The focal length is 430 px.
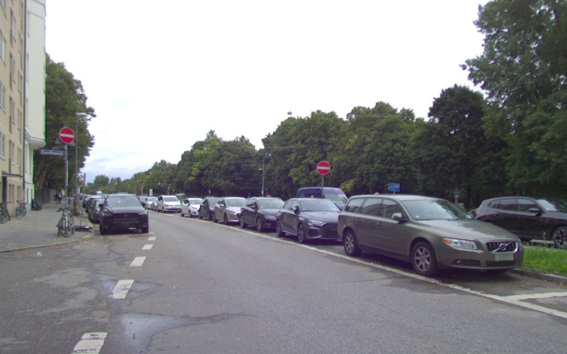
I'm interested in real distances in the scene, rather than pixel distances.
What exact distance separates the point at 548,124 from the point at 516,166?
24.5 feet

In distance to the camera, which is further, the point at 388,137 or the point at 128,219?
the point at 388,137

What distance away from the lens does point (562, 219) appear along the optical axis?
45.2 ft

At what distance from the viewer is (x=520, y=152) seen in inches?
1727

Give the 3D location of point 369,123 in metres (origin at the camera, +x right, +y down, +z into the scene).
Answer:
(14.04, -8.51, 72.31)

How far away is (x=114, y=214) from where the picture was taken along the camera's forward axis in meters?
16.8

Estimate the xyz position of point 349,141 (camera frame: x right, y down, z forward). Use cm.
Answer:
(1070, -550, 7116)

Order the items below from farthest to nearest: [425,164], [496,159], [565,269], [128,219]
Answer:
[425,164], [496,159], [128,219], [565,269]

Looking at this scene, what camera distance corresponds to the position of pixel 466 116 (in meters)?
54.9

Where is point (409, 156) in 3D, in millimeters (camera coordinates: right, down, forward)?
(17330, -2641, 61065)

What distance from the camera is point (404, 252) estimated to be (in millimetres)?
8585

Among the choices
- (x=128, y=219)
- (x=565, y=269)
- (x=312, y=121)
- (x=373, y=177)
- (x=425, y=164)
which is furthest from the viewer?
(x=312, y=121)

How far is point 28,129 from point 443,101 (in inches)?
1769

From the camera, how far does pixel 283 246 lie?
469 inches

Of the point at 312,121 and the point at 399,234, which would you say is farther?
the point at 312,121

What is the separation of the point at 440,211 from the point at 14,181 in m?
30.5

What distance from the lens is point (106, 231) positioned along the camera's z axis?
1725 centimetres

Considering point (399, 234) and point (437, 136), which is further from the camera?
point (437, 136)

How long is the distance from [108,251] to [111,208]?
21.7 feet

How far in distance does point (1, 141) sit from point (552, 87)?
44428mm

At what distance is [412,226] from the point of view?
8.39 m

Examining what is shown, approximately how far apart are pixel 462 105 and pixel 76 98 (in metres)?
46.9

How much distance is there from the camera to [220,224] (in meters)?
21.3
